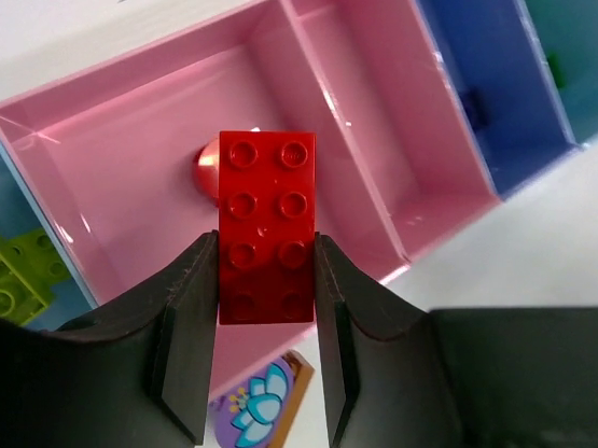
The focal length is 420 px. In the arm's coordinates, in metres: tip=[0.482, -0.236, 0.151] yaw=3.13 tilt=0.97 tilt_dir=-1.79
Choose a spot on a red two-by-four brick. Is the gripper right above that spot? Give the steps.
Red two-by-four brick: pixel (266, 191)
Where the gripper would land: (267, 242)
Error right in the picture ≈ -0.004 m
Error up in the picture ≈ 0.018 m
Picture right, in the arm's axes = (cos(yaw), sin(yaw)) = (cos(3.13), sin(3.13)) = (-1.000, 0.012)
Picture up, in the arm's axes = (-sin(yaw), cos(yaw)) = (-0.012, -1.000)
Move = error right · picture right + error up · picture up = -0.004 · (-1.000, 0.012) + 0.018 · (-0.012, -1.000) = (0.004, -0.018) m
Target = tip + move = (0.482, -0.236) + (0.004, -0.018) = (0.486, -0.254) m
Distance to move = √(0.004² + (-0.018)²) = 0.018 m
Lined up (within 0.02 m)? 0.018 < 0.02, so yes
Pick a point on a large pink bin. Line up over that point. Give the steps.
Large pink bin: pixel (111, 137)
Where the gripper would land: (267, 242)
Error right in the picture ≈ -0.066 m
Error up in the picture ≈ 0.059 m
Picture right, in the arm's axes = (cos(yaw), sin(yaw)) = (cos(3.13), sin(3.13)) = (-1.000, 0.012)
Picture up, in the arm's axes = (-sin(yaw), cos(yaw)) = (-0.012, -1.000)
Move = error right · picture right + error up · picture up = -0.066 · (-1.000, 0.012) + 0.059 · (-0.012, -1.000) = (0.065, -0.060) m
Target = tip + move = (0.482, -0.236) + (0.065, -0.060) = (0.547, -0.296) m
Distance to move = √(0.065² + (-0.060)²) = 0.088 m
Lined up already (within 0.02 m)? 0.088 ≥ 0.02, so no
